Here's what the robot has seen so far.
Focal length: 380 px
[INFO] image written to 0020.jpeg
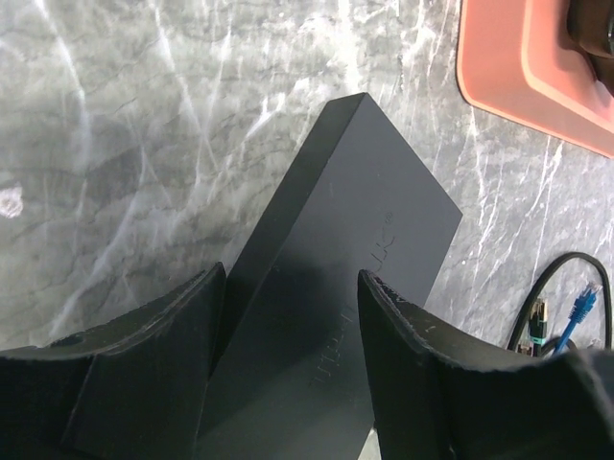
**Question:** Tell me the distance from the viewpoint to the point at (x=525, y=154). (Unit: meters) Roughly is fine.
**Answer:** The point at (x=525, y=154) sits about 0.31 m away.

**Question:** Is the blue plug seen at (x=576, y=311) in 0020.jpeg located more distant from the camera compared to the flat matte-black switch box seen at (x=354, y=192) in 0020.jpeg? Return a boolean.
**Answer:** true

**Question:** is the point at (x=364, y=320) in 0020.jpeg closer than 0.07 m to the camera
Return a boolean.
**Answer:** false

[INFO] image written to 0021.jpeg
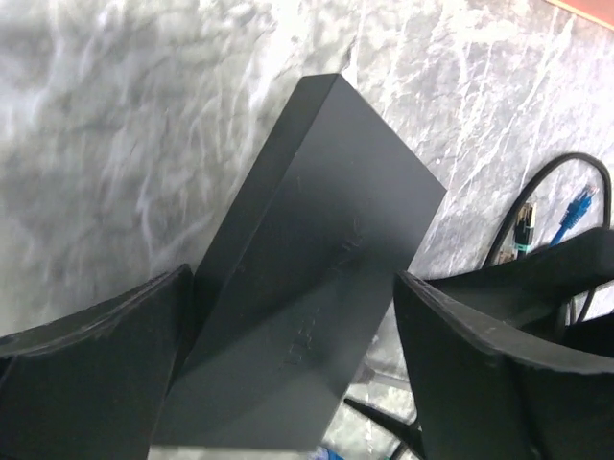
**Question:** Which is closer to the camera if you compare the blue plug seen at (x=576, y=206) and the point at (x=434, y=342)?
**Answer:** That's the point at (x=434, y=342).

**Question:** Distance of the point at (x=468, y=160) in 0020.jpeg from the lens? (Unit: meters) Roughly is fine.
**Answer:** The point at (x=468, y=160) in 0020.jpeg sits about 0.26 m away.

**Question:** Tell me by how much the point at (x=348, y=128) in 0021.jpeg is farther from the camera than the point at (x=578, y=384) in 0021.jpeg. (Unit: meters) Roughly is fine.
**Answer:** by 0.10 m

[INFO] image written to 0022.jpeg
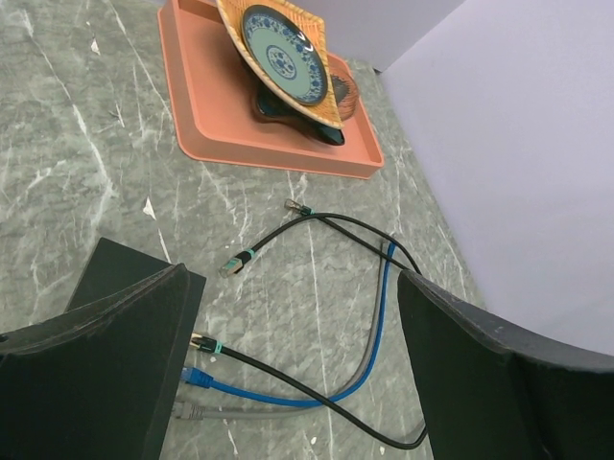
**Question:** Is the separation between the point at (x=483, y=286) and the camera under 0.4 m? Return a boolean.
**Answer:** false

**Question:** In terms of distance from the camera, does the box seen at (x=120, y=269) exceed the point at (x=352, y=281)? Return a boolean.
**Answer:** false

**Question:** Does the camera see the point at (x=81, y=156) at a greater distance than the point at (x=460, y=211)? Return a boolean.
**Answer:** false

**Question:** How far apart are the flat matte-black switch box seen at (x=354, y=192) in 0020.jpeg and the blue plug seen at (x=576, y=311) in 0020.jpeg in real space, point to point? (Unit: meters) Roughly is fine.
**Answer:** 0.34 m

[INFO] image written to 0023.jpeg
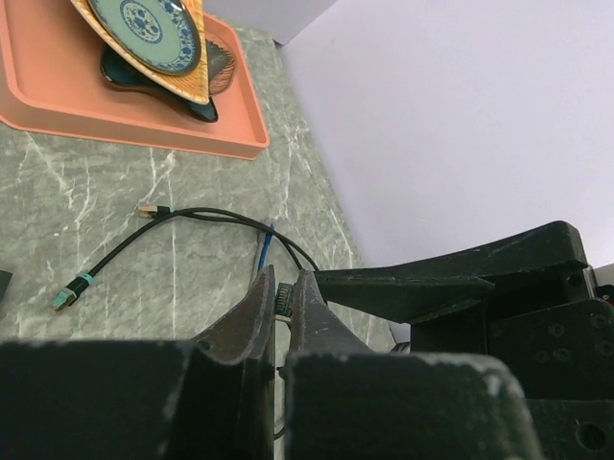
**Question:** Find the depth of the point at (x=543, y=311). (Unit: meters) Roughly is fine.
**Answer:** Approximately 0.15 m.

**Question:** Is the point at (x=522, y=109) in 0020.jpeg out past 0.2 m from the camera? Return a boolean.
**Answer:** true

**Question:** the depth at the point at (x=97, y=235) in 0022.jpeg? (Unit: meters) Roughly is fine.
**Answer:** I'd estimate 0.34 m.

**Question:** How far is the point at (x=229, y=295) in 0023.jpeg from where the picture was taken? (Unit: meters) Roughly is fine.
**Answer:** Roughly 0.49 m from the viewpoint.

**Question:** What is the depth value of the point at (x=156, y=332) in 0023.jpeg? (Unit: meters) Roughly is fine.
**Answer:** 0.40 m.

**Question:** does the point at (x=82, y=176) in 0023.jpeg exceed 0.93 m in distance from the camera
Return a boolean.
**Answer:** false

